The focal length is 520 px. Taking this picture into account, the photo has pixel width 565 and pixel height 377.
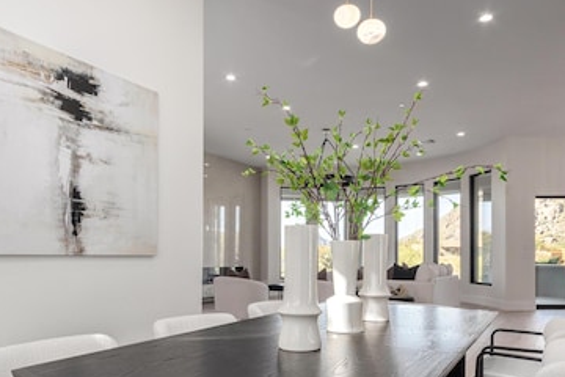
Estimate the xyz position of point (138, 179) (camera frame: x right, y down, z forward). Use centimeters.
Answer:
(-89, -5, 321)

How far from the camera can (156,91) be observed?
3.46 m

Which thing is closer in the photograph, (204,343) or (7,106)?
(204,343)

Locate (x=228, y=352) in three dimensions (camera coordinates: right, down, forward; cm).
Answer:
(-17, 50, 154)

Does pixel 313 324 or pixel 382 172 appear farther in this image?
pixel 382 172

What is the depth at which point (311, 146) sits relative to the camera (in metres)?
9.82

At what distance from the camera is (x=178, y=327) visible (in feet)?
6.88

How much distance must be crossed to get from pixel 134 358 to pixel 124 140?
1.95m

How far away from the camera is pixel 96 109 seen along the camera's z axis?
299 centimetres

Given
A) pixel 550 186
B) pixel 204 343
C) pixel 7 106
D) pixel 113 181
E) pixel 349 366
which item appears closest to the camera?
pixel 349 366

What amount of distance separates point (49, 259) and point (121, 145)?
819mm

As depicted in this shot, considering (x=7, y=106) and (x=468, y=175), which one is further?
(x=468, y=175)

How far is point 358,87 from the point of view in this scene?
22.2 feet

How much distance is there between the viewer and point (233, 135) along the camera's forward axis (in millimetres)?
9211

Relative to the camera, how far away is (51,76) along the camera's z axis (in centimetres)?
276

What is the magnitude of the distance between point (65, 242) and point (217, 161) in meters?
8.29

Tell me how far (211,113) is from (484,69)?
383cm

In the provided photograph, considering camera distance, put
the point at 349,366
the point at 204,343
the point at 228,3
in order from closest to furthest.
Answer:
1. the point at 349,366
2. the point at 204,343
3. the point at 228,3

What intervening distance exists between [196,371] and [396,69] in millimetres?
5413

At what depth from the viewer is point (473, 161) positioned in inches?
418

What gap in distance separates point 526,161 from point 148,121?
8.08m

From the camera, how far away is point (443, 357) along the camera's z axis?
146 centimetres

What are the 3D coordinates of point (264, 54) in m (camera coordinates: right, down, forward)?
(-0.19, -1.41, 5.69)
